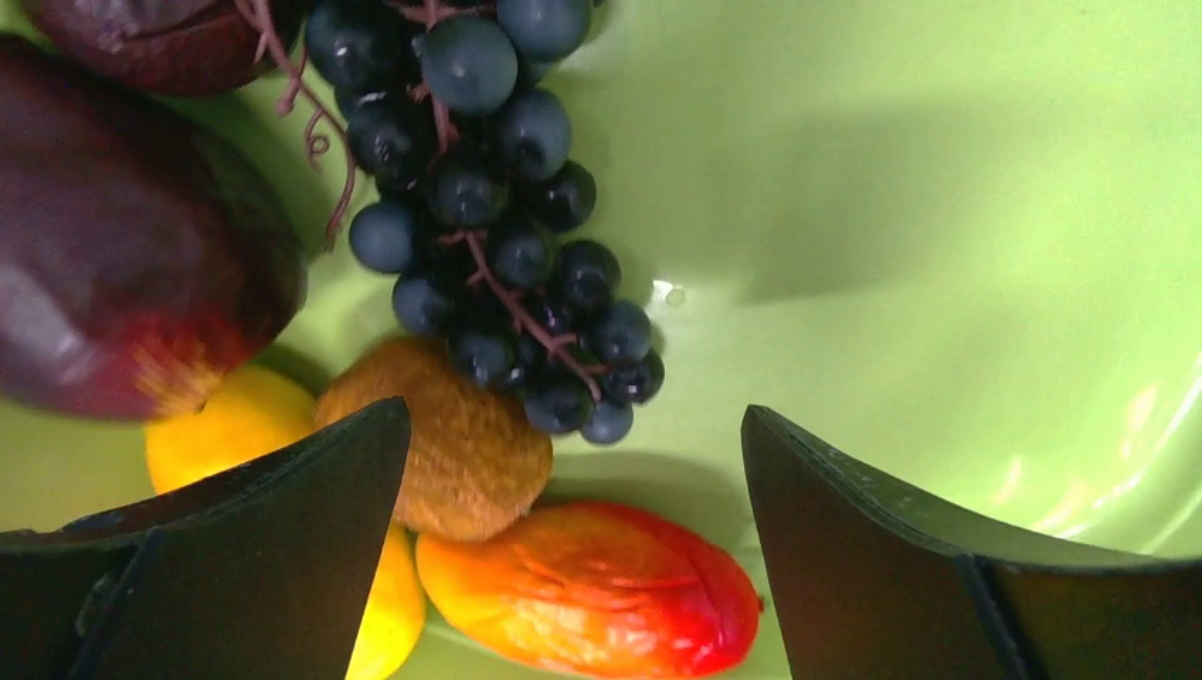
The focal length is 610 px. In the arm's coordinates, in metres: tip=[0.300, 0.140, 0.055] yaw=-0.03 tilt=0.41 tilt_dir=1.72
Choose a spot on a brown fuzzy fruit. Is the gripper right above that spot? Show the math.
Brown fuzzy fruit: pixel (459, 452)
Going straight down, the gripper lands at: (583, 375)
Gap right in the image ~ -0.031 m
Gap up in the image ~ -0.016 m
Image right, in the arm's axes = (cos(yaw), sin(yaw)) = (cos(-0.03), sin(-0.03)) = (1.000, -0.030)
Image up, in the arm's axes = (-sin(yaw), cos(yaw)) = (0.030, 1.000)
Move = gap right * image right + gap up * image up = -0.031 * (1.000, -0.030) + (-0.016) * (0.030, 1.000) = (-0.031, -0.015) m
Target = tip + move = (0.300, 0.140) + (-0.031, -0.015) = (0.269, 0.125) m
Distance to move = sqrt((-0.031)**2 + (-0.015)**2) = 0.034 m
Lined up (within 0.02 m)? 0.034 >= 0.02, so no
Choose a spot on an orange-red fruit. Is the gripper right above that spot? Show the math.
Orange-red fruit: pixel (588, 587)
Going straight down, the gripper lands at: (583, 375)
Gap right in the image ~ 0.004 m
Gap up in the image ~ -0.067 m
Image right, in the arm's axes = (cos(yaw), sin(yaw)) = (cos(-0.03), sin(-0.03)) = (1.000, -0.030)
Image up, in the arm's axes = (-sin(yaw), cos(yaw)) = (0.030, 1.000)
Move = gap right * image right + gap up * image up = 0.004 * (1.000, -0.030) + (-0.067) * (0.030, 1.000) = (0.002, -0.067) m
Target = tip + move = (0.300, 0.140) + (0.002, -0.067) = (0.302, 0.073) m
Distance to move = sqrt(0.002**2 + (-0.067)**2) = 0.067 m
Lined up (within 0.02 m)? 0.067 >= 0.02, so no
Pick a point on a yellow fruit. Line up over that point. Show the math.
Yellow fruit: pixel (228, 425)
Going straight down, the gripper lands at: (583, 375)
Gap right in the image ~ -0.098 m
Gap up in the image ~ -0.015 m
Image right, in the arm's axes = (cos(yaw), sin(yaw)) = (cos(-0.03), sin(-0.03)) = (1.000, -0.030)
Image up, in the arm's axes = (-sin(yaw), cos(yaw)) = (0.030, 1.000)
Move = gap right * image right + gap up * image up = -0.098 * (1.000, -0.030) + (-0.015) * (0.030, 1.000) = (-0.098, -0.012) m
Target = tip + move = (0.300, 0.140) + (-0.098, -0.012) = (0.202, 0.128) m
Distance to move = sqrt((-0.098)**2 + (-0.012)**2) = 0.099 m
Lined up before the move (within 0.02 m)? 0.099 >= 0.02, so no
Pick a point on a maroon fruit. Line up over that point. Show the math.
Maroon fruit: pixel (128, 268)
Going straight down, the gripper lands at: (583, 375)
Gap right in the image ~ -0.085 m
Gap up in the image ~ 0.042 m
Image right, in the arm's axes = (cos(yaw), sin(yaw)) = (cos(-0.03), sin(-0.03)) = (1.000, -0.030)
Image up, in the arm's axes = (-sin(yaw), cos(yaw)) = (0.030, 1.000)
Move = gap right * image right + gap up * image up = -0.085 * (1.000, -0.030) + 0.042 * (0.030, 1.000) = (-0.084, 0.045) m
Target = tip + move = (0.300, 0.140) + (-0.084, 0.045) = (0.216, 0.185) m
Distance to move = sqrt((-0.084)**2 + 0.045**2) = 0.095 m
Lined up before the move (within 0.02 m)? 0.095 >= 0.02, so no
